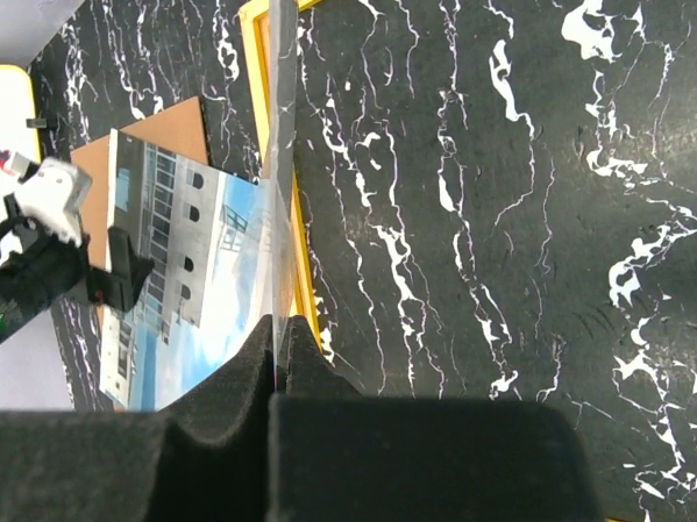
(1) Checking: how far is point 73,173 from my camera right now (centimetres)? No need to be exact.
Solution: 44
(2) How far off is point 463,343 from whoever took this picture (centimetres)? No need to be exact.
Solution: 38
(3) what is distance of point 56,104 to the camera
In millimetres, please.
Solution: 708
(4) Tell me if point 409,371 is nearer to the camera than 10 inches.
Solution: nope
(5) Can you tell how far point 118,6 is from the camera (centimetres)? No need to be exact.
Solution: 58
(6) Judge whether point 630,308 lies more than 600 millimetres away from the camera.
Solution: nope
